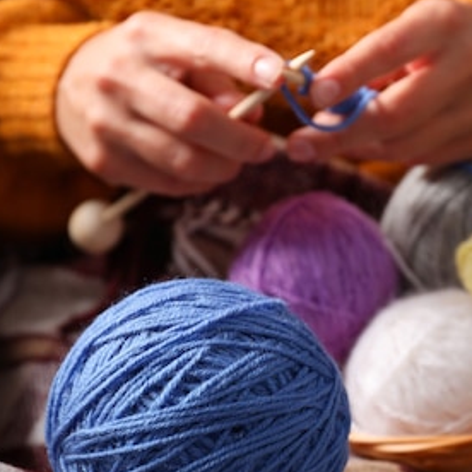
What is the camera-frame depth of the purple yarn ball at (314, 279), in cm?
81.2
